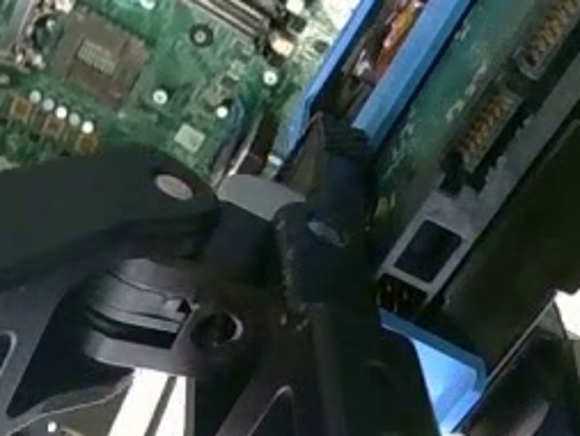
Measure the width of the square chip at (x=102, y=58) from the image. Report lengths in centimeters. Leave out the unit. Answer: 4.0
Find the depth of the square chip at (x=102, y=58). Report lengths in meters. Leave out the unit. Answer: 0.448
